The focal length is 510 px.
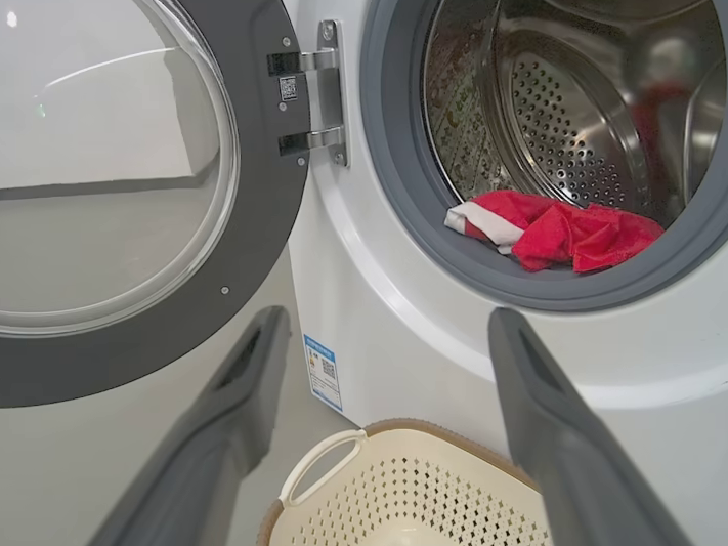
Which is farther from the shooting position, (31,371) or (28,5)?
(31,371)

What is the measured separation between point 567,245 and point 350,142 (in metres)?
0.24

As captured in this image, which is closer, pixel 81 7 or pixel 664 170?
pixel 81 7

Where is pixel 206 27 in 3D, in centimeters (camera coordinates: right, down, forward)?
(-13.1, -20.4, 41.9)

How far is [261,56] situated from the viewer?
1.486 feet

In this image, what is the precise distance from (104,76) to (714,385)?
1.645 ft

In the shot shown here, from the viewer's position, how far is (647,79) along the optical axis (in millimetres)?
625

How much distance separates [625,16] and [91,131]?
61.7cm

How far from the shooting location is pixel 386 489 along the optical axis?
0.57 m

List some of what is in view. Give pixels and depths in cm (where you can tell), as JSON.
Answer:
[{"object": "grey rubber ring", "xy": [393, 128]}, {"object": "clothes", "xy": [557, 232], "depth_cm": 45.3}, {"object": "drum", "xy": [576, 55], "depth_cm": 68.2}]

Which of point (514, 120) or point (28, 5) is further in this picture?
point (514, 120)

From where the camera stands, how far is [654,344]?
36.9 cm

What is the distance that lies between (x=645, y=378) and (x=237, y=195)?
1.274 feet

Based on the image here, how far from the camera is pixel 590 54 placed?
2.195 ft

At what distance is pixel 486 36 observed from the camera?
0.74 m

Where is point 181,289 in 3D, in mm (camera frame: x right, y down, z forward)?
(-178, 16, 489)

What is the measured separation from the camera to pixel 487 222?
19.33 inches

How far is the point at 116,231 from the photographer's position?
0.44 metres
